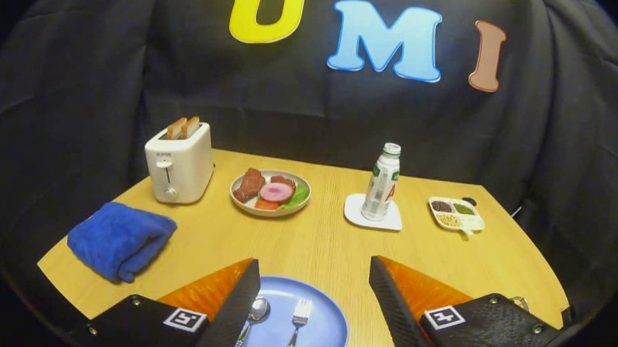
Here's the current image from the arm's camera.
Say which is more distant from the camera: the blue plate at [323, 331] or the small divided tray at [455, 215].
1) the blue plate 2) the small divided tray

2

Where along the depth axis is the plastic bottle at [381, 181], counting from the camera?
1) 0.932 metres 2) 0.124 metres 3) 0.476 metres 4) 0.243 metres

3

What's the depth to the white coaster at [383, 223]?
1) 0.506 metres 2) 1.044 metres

1

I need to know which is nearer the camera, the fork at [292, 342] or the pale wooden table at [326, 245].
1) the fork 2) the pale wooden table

1

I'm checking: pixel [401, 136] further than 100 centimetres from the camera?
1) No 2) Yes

1

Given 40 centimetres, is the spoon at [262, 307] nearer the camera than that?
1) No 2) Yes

2

